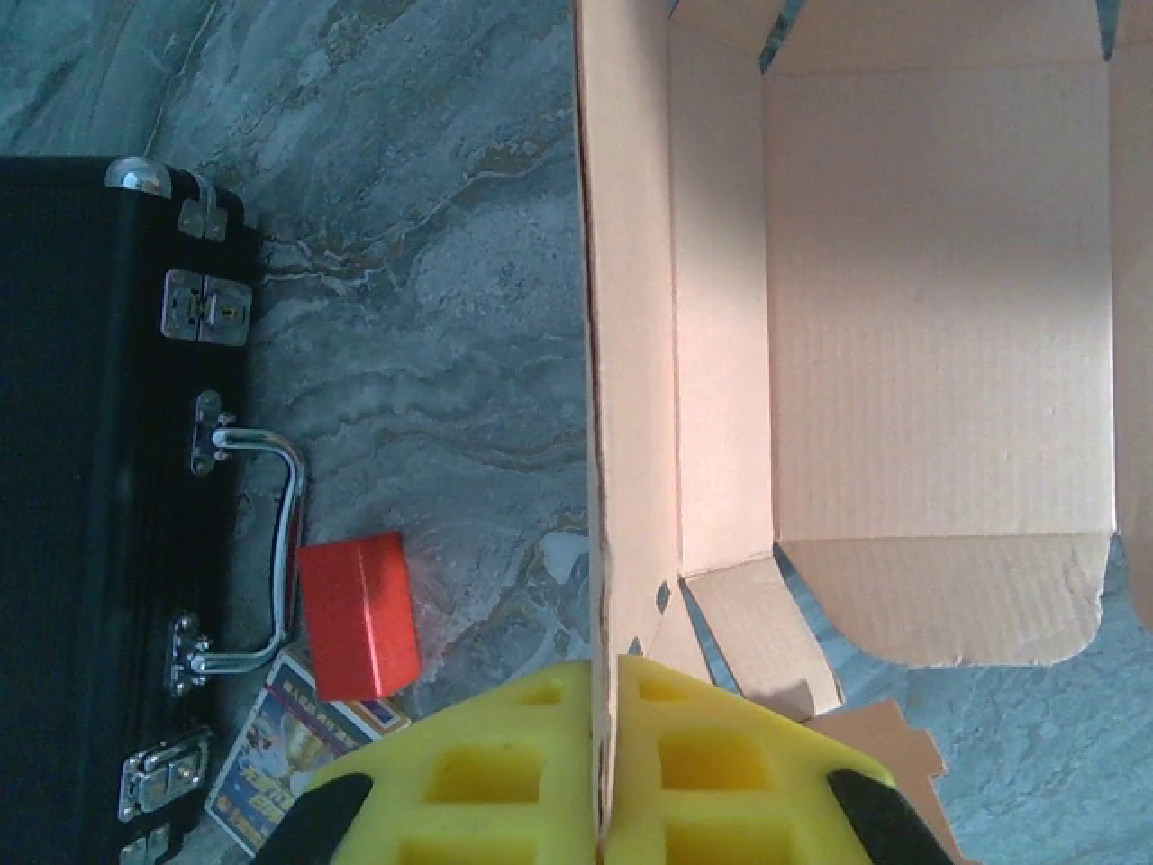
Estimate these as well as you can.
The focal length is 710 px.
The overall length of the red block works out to 5.9 cm.
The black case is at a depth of 25.8 cm.
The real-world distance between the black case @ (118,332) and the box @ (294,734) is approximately 17.2 cm.
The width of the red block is 3.9 cm.
